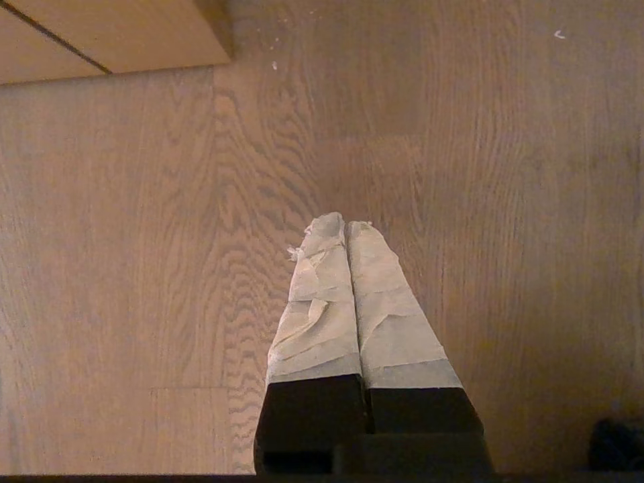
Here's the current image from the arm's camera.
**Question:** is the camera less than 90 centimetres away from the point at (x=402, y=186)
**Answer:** Yes.

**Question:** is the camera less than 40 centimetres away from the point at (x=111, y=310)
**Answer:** No.

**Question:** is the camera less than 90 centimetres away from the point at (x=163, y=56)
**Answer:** Yes.

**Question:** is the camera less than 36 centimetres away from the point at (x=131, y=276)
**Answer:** No.

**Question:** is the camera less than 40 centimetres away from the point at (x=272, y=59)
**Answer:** No.

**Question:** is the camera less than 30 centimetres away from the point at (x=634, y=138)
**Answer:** No.

